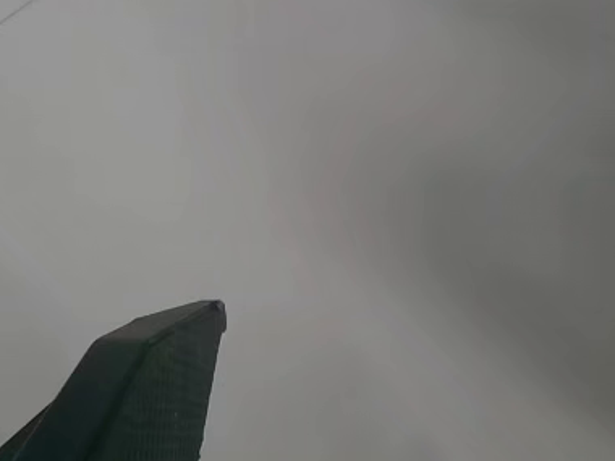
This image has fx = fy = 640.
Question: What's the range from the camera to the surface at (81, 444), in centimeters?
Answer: Estimated at 6.2 centimeters.

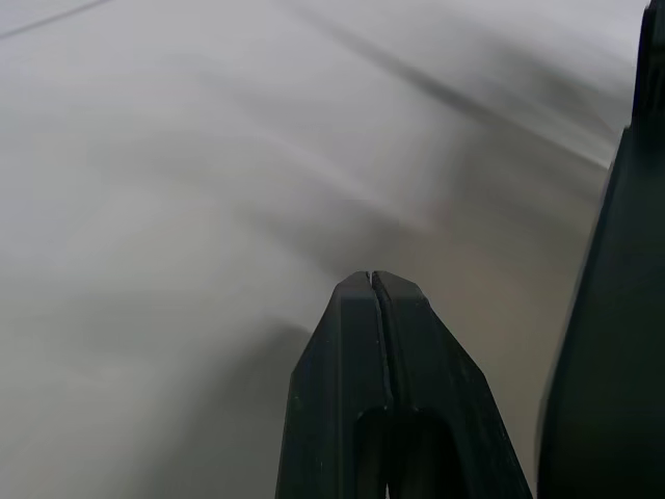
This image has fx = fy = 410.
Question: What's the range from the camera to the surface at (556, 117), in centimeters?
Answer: Estimated at 21.0 centimeters.

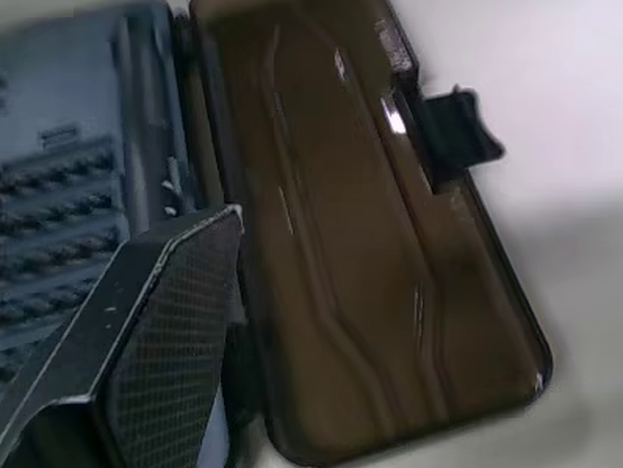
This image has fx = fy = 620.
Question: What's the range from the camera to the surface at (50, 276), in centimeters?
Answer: Estimated at 20.3 centimeters.

